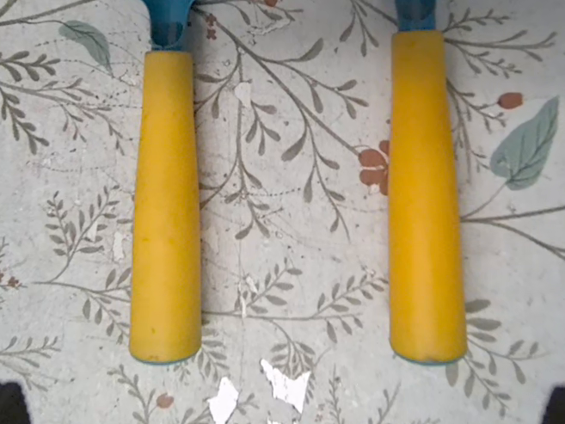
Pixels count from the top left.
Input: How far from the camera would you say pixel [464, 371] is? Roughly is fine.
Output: ~9in
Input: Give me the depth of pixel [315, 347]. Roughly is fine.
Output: ~9in
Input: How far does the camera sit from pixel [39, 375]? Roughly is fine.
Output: ~10in
